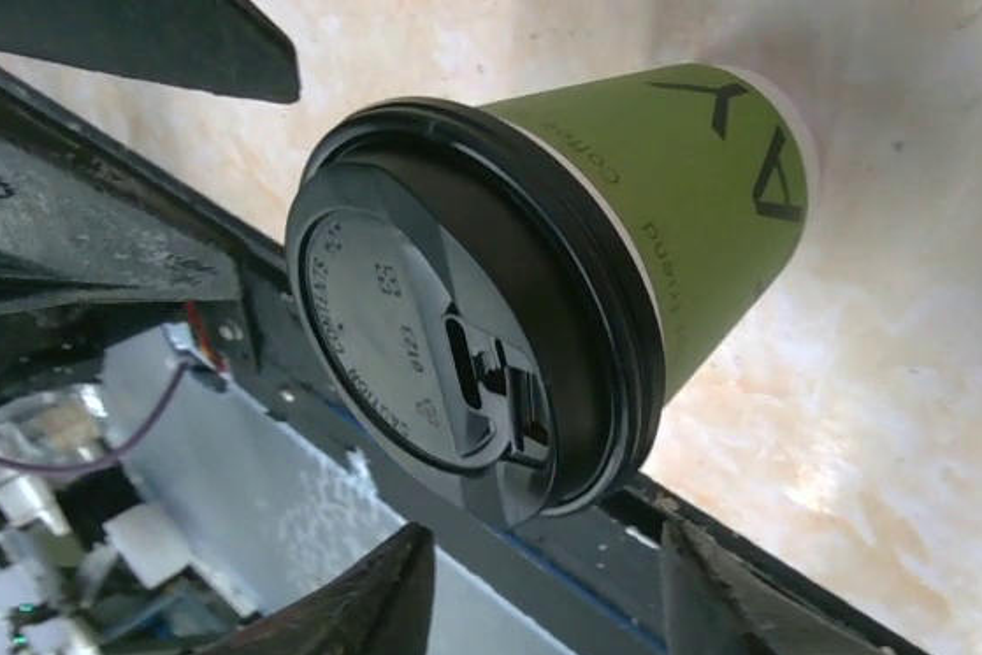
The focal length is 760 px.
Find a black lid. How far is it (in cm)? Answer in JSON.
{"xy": [476, 308], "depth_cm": 12.4}
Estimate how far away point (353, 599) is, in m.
0.099
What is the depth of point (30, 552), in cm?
300.1
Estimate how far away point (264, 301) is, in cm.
45.7
